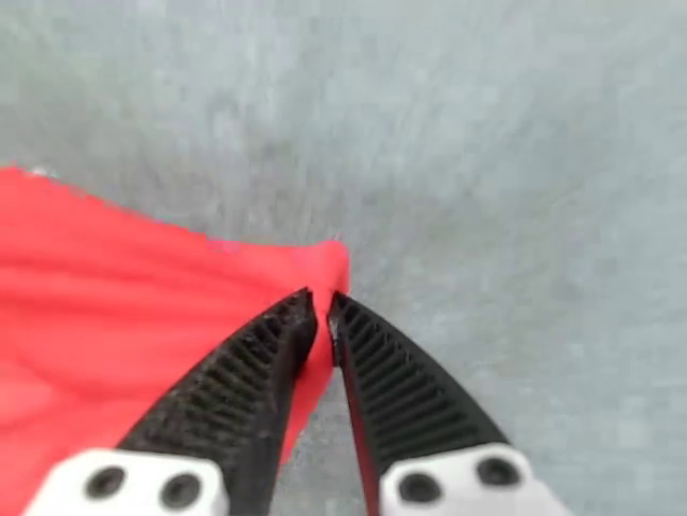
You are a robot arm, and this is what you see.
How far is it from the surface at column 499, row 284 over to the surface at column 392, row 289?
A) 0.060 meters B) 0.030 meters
A
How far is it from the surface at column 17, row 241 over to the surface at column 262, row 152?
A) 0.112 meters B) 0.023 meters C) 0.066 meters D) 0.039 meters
A
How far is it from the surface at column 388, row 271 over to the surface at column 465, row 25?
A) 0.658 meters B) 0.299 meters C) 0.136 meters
C
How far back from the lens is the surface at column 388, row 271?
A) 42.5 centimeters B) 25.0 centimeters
B
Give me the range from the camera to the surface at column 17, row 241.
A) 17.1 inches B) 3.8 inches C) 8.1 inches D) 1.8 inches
C
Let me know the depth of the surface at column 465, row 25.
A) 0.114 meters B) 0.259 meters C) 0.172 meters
B
